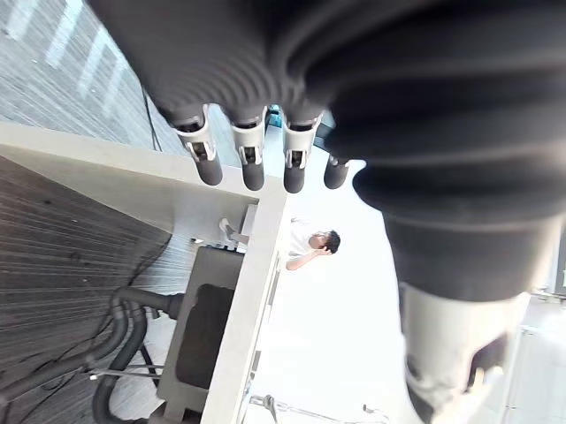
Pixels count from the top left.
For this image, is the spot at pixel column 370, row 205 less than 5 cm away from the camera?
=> Nope
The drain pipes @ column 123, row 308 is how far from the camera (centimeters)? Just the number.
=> 80.7
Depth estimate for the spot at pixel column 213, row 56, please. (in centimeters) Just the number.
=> 6.9
